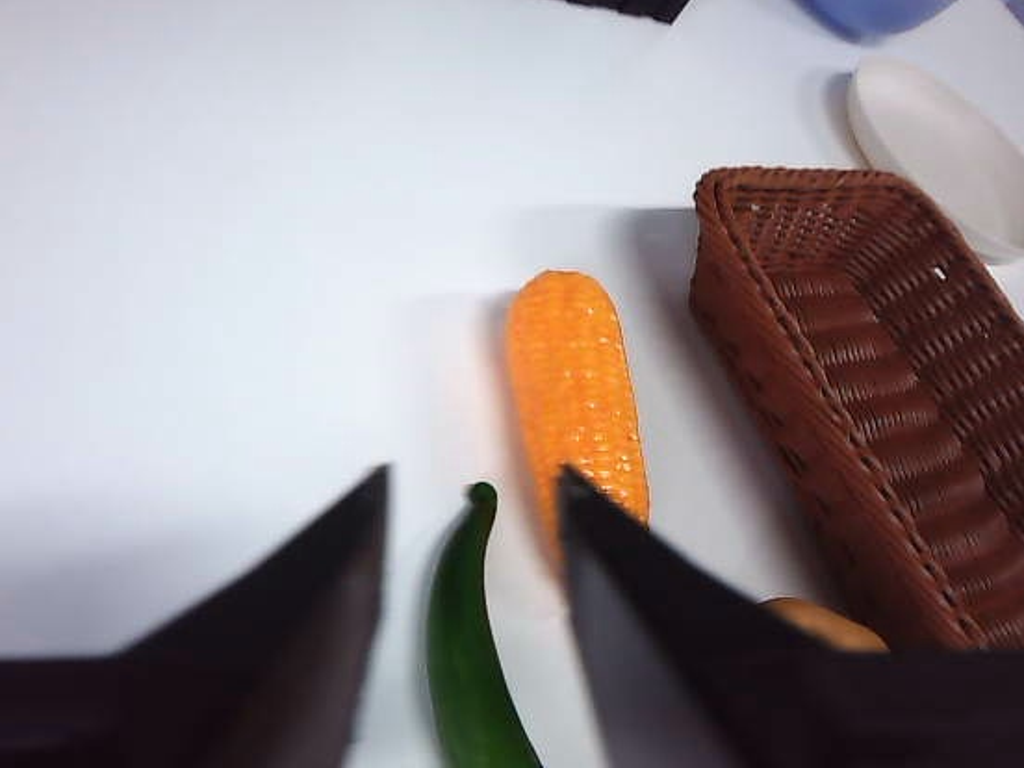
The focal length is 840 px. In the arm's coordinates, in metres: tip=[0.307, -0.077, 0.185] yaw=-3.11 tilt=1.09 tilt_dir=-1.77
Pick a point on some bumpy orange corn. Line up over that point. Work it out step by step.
Bumpy orange corn: pixel (568, 368)
Going straight down, the gripper lands at: (246, 744)
Gap right in the image ≈ 0.091 m
Gap up in the image ≈ 0.130 m
Image right, in the arm's axes = (cos(yaw), sin(yaw)) = (cos(-3.11), sin(-3.11)) = (-1.000, -0.032)
Image up, in the arm's axes = (-sin(yaw), cos(yaw)) = (0.032, -1.000)
Move = gap right × image right + gap up × image up = 0.091 × (-1.000, -0.032) + 0.130 × (0.032, -1.000) = (-0.087, -0.133) m
Target = tip + move = (0.307, -0.077) + (-0.087, -0.133) = (0.220, -0.210) m
Distance to move = √((-0.087)² + (-0.133)²) = 0.159 m
Lined up to begin with (within 0.02 m)? 0.159 ≥ 0.02, so no
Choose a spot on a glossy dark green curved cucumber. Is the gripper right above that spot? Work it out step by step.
Glossy dark green curved cucumber: pixel (483, 735)
Going straight down, the gripper lands at: (246, 744)
Gap right in the image ≈ 0.063 m
Gap up in the image ≈ 0.002 m
Image right, in the arm's axes = (cos(yaw), sin(yaw)) = (cos(-3.11), sin(-3.11)) = (-1.000, -0.032)
Image up, in the arm's axes = (-sin(yaw), cos(yaw)) = (0.032, -1.000)
Move = gap right × image right + gap up × image up = 0.063 × (-1.000, -0.032) + 0.002 × (0.032, -1.000) = (-0.063, -0.004) m
Target = tip + move = (0.307, -0.077) + (-0.063, -0.004) = (0.244, -0.081) m
Distance to move = √((-0.063)² + (-0.004)²) = 0.063 m
Lined up (within 0.02 m)? 0.063 ≥ 0.02, so no
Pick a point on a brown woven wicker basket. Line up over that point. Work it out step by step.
Brown woven wicker basket: pixel (878, 355)
Going straight down, the gripper lands at: (246, 744)
Gap right in the image ≈ 0.296 m
Gap up in the image ≈ 0.213 m
Image right, in the arm's axes = (cos(yaw), sin(yaw)) = (cos(-3.11), sin(-3.11)) = (-1.000, -0.032)
Image up, in the arm's axes = (-sin(yaw), cos(yaw)) = (0.032, -1.000)
Move = gap right × image right + gap up × image up = 0.296 × (-1.000, -0.032) + 0.213 × (0.032, -1.000) = (-0.289, -0.222) m
Target = tip + move = (0.307, -0.077) + (-0.289, -0.222) = (0.018, -0.299) m
Distance to move = √((-0.289)² + (-0.222)²) = 0.364 m
Lined up to begin with (within 0.02 m)? 0.364 ≥ 0.02, so no
